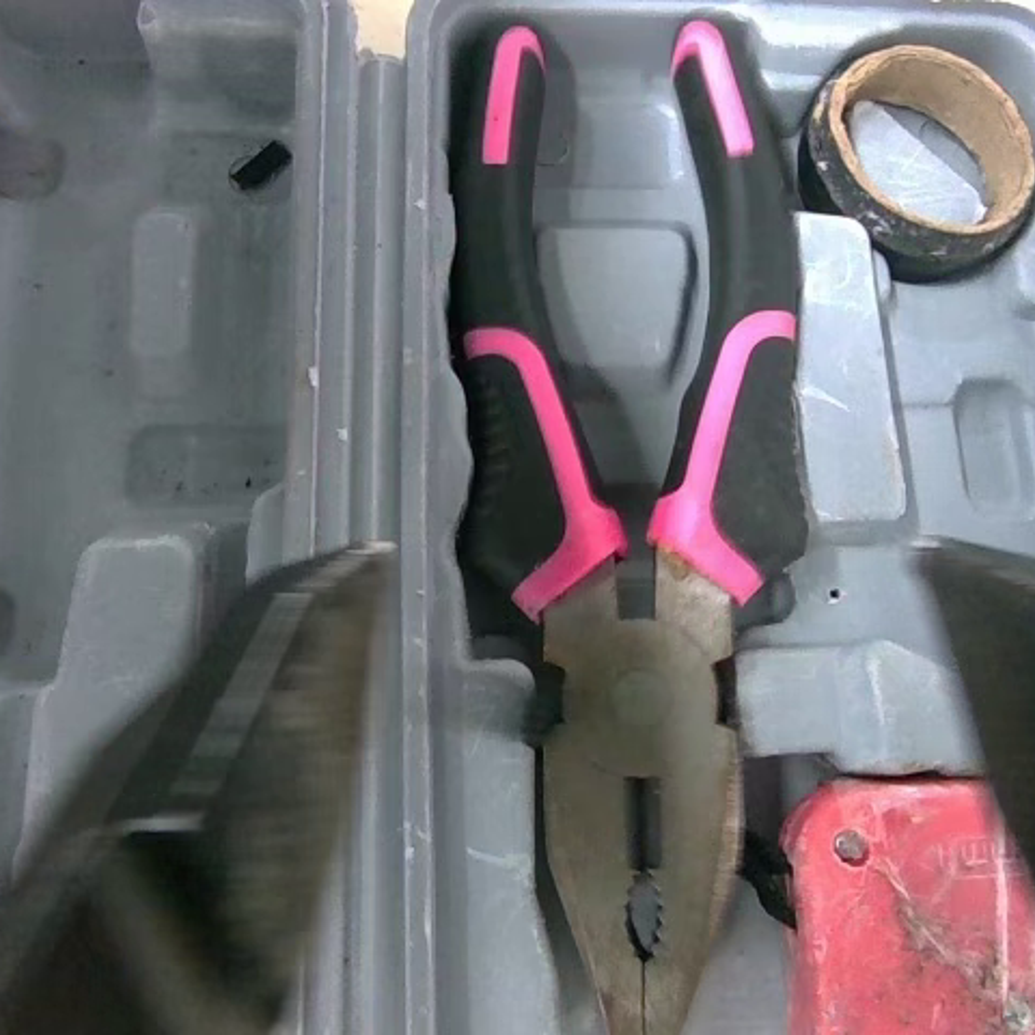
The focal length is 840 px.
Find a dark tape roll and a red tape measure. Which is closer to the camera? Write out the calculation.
Dark tape roll: pixel (941, 244), depth ~ 14.2 cm
Red tape measure: pixel (928, 915), depth ~ 10.7 cm
Depths: 10.7 < 14.2
Answer: red tape measure
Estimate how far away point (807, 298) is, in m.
0.134
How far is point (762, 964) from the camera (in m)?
0.119
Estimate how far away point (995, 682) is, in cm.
8.2
